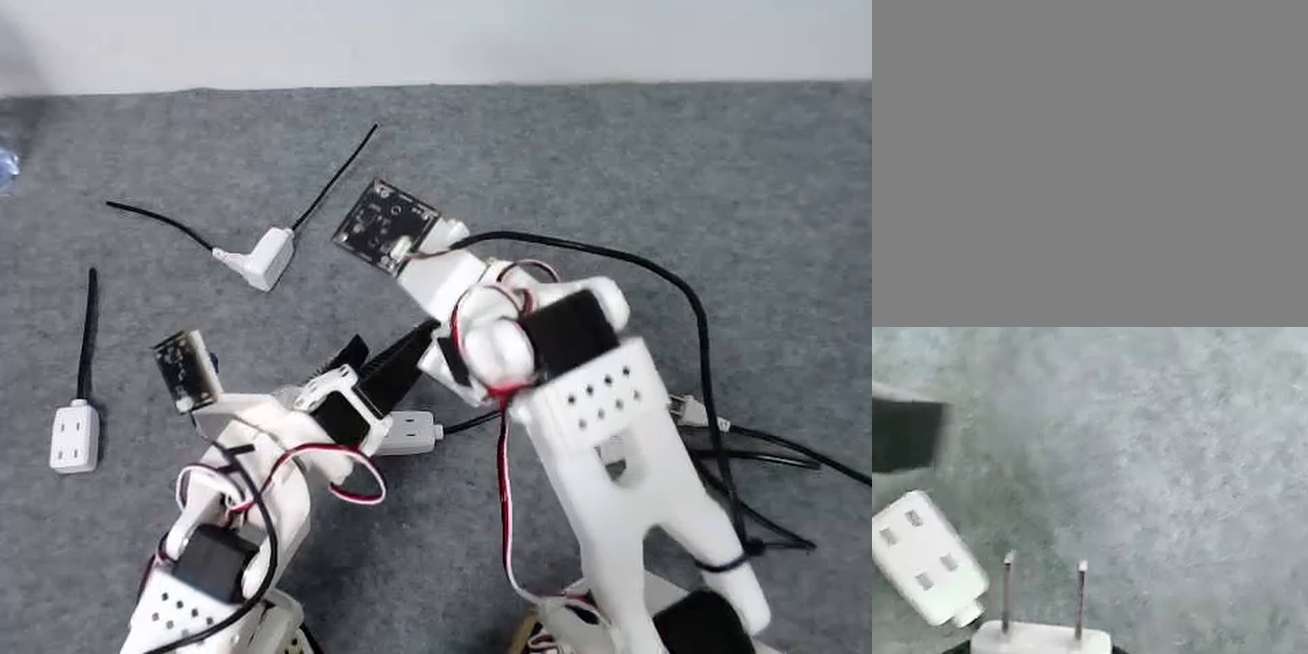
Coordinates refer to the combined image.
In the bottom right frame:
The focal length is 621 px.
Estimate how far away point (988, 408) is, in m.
0.272
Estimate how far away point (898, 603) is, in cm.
26.4
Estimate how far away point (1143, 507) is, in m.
0.287
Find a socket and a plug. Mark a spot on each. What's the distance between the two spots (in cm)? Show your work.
Socket: pixel (922, 562), depth ≈ 25.2 cm
Plug: pixel (1040, 650), depth ≈ 12.8 cm
Difference in the image plane ≈ 5.5 cm
Depth difference = 25.2 − 12.8 = 12.4 cm
Straight-line distance = √(difference in the image plane² + depth difference²) = √(5.5² + 12.4²) = 13.6 cm
